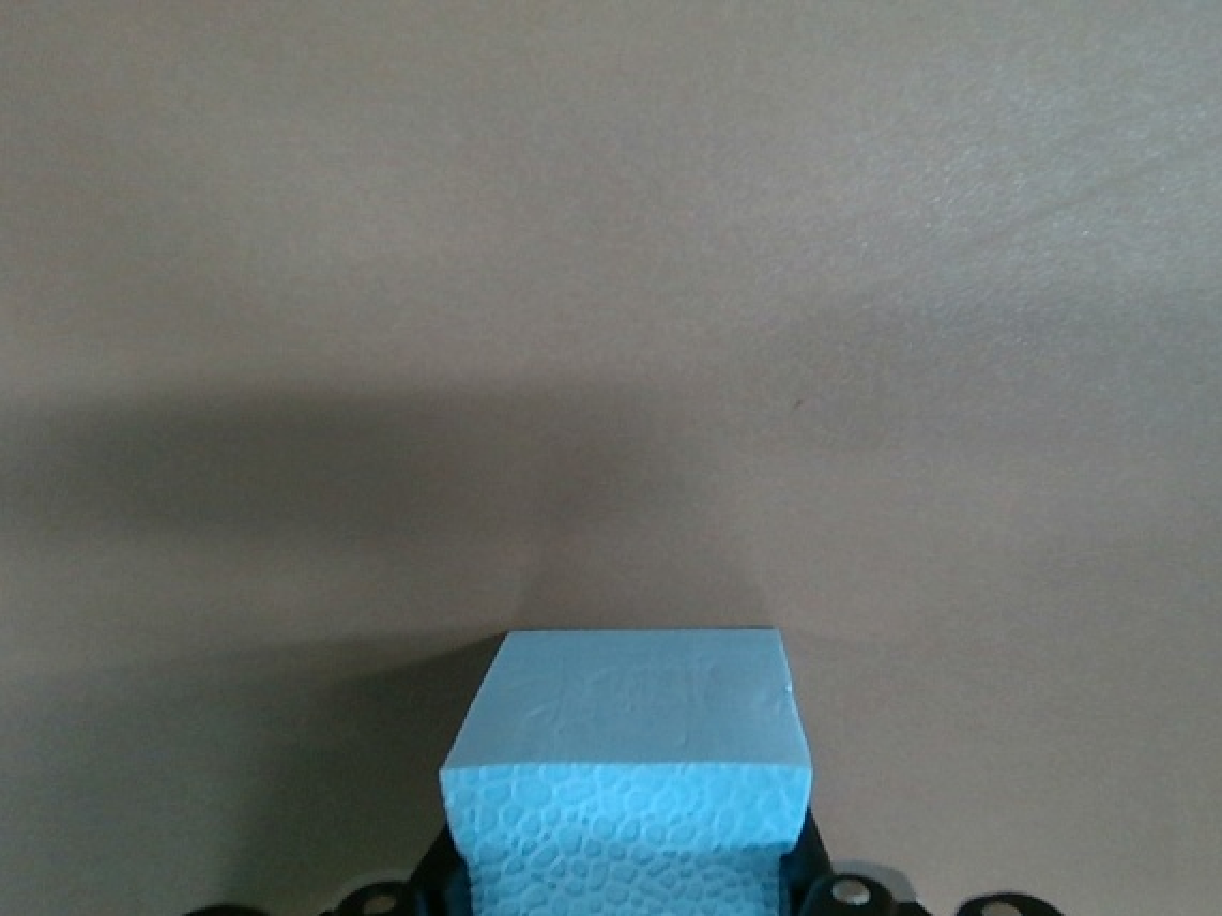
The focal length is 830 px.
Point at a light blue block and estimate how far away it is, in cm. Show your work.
Pixel: (630, 775)
Edge pixels: (450, 828), (801, 828)
Span in the image = 801 - 450 = 351 px
Real span ~ 5.2 cm
Distance = focal length * real span / span in the image = 830 * 5.2 / 351 = 12.3 cm
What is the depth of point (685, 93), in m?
0.158
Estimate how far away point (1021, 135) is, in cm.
16.0
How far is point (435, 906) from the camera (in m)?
0.118
